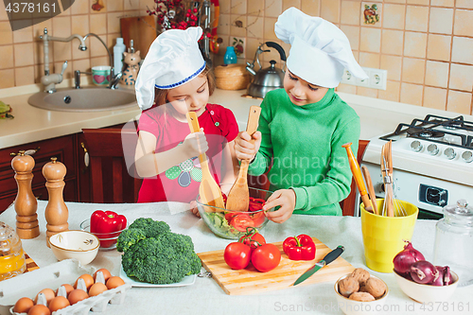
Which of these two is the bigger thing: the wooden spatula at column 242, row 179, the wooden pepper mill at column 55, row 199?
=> the wooden spatula
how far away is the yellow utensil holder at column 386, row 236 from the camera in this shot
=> 1.75 m
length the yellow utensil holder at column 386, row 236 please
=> 0.18 m
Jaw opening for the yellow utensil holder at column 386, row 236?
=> 0.11 m
